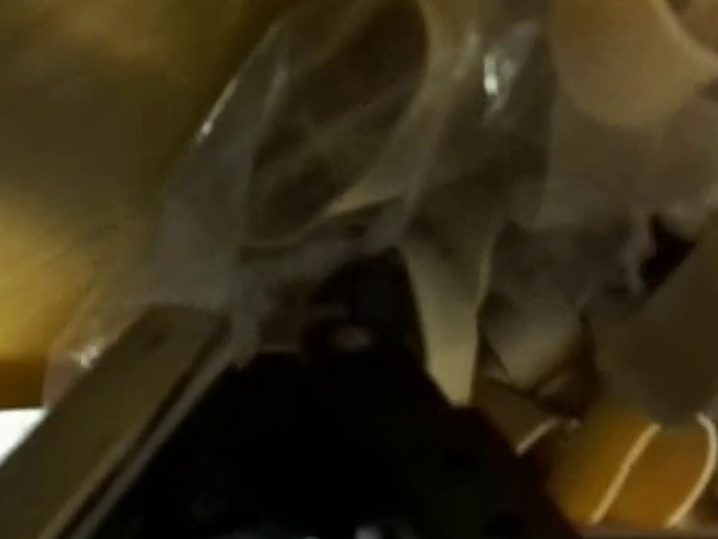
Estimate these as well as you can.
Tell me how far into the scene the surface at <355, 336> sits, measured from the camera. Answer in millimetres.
Around 133 mm.
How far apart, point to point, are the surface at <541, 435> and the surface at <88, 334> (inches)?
Approximately 3.1 in.
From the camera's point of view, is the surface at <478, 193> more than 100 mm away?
yes
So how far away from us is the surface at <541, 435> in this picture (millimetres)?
Roughly 132 mm from the viewpoint.
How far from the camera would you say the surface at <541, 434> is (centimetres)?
About 13.2 cm from the camera.
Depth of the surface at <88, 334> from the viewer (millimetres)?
That's 178 mm.
